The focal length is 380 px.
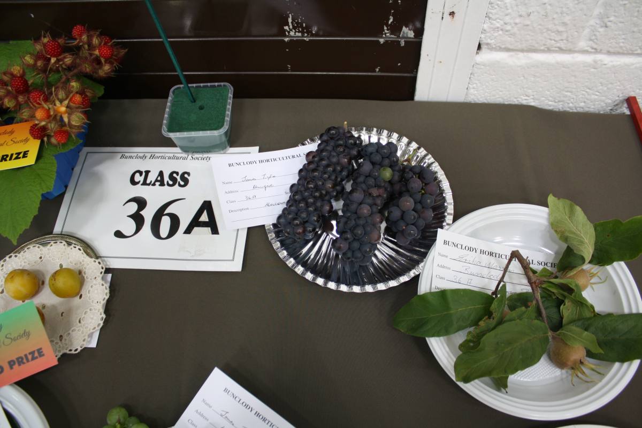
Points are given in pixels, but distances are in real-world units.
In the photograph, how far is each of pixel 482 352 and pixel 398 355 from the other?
17cm

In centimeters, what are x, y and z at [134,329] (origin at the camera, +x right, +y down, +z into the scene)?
(-29, 18, 59)

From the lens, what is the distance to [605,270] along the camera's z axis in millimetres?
518

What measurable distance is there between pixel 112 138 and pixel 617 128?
969 millimetres

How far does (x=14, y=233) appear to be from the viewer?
56 centimetres

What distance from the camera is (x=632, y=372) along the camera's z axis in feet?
1.48

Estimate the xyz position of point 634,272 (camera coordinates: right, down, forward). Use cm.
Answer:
(48, 9, 58)

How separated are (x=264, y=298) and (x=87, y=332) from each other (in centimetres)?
27

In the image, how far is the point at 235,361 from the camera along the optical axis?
56 cm

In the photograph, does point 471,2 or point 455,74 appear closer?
point 471,2

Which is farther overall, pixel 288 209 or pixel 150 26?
pixel 150 26

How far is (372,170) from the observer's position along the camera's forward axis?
544 mm

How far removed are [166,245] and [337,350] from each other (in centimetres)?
33

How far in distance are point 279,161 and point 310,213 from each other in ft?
0.54

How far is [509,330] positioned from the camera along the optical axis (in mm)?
422

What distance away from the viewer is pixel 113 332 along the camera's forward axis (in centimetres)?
59

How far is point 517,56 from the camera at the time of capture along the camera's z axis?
26.4 inches

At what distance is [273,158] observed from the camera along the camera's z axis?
0.67 metres

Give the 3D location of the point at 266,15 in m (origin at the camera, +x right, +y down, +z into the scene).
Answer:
(-0.09, -0.34, 0.65)

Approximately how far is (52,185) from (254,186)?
302 millimetres
